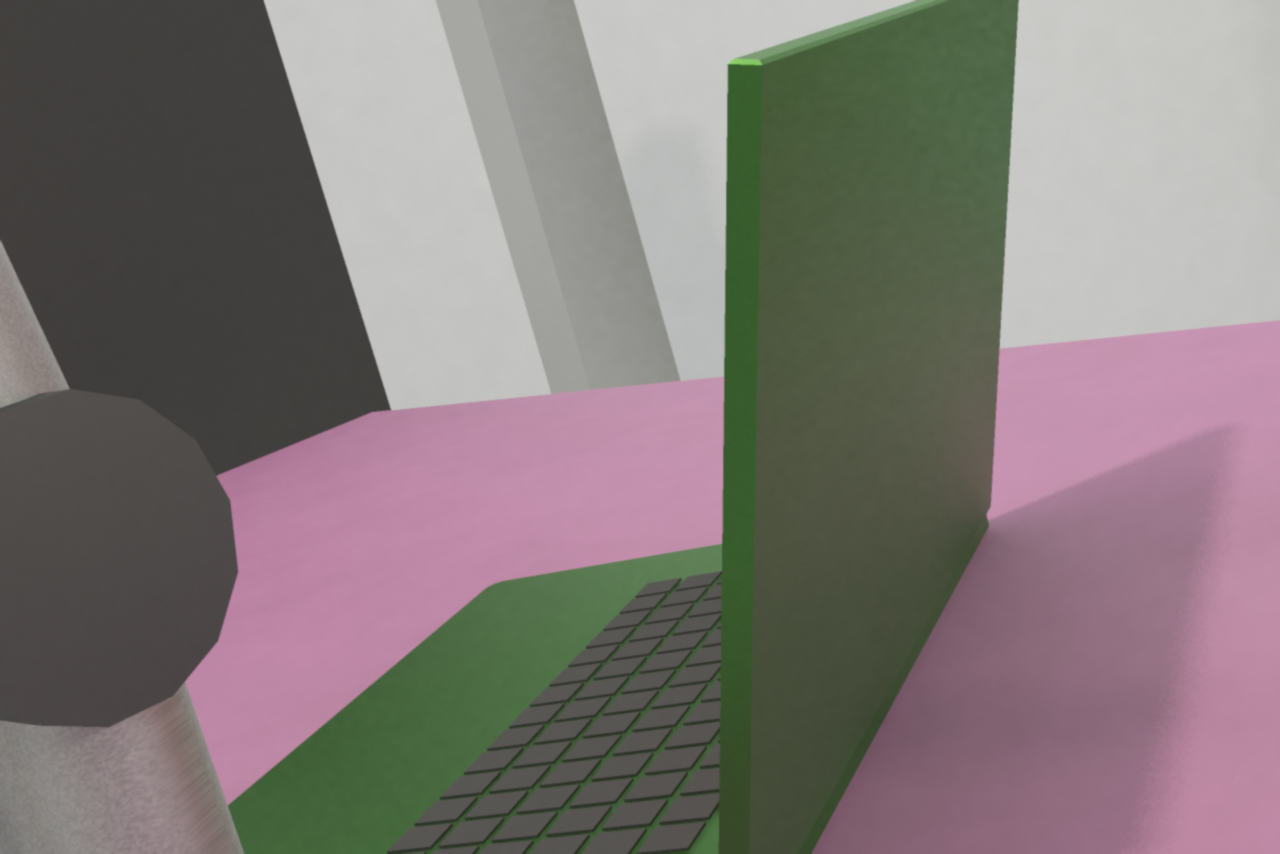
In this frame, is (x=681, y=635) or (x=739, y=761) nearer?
(x=739, y=761)

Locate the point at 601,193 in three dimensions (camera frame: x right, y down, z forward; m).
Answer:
(-0.047, -0.288, 2.310)

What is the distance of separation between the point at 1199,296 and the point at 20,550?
10.228 feet

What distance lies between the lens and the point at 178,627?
407 millimetres

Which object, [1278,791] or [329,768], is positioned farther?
[329,768]

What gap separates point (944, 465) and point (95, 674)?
367mm

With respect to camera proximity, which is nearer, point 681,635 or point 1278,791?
point 1278,791

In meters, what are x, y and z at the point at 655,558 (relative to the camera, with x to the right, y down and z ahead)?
(0.007, 0.060, 0.851)

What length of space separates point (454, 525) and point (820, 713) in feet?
1.941

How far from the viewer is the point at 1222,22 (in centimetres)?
316.5

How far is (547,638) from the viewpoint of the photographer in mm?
775

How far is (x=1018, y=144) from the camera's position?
3295 mm

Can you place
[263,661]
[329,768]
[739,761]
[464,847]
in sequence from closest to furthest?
[739,761]
[464,847]
[329,768]
[263,661]

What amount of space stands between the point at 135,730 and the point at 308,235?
1.469m

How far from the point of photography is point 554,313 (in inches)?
89.75

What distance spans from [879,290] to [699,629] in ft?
0.717

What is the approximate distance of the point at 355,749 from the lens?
0.703 metres

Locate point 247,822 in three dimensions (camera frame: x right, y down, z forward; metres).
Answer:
(-0.138, 0.139, 0.657)

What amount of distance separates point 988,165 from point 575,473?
488mm

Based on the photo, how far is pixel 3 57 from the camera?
163.7cm

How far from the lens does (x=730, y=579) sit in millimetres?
449

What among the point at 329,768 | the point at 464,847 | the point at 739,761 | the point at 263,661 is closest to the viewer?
the point at 739,761

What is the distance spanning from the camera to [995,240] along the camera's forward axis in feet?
2.429
